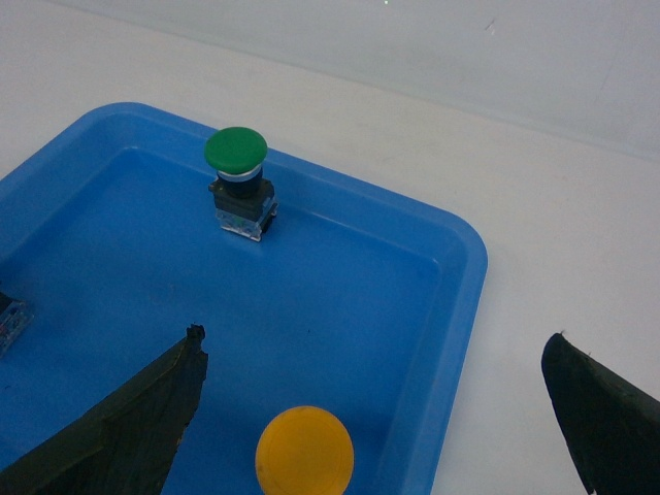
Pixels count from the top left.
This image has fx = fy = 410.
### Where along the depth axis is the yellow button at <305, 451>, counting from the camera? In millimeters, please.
157 mm

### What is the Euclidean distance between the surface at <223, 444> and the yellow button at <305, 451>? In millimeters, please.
89 mm

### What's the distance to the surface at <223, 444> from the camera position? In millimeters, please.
225 mm

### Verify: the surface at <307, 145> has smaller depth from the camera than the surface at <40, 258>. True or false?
false

